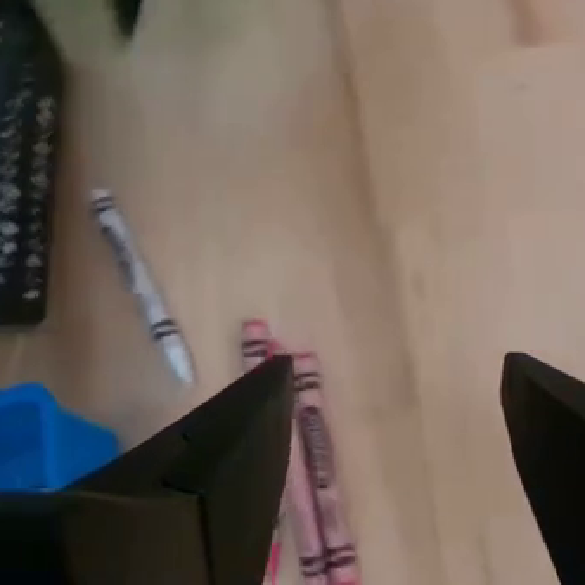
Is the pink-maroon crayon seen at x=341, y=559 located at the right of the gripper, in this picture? No.
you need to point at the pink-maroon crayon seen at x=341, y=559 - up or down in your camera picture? Down.
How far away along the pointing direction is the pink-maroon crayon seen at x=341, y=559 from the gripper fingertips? 0.051 m.
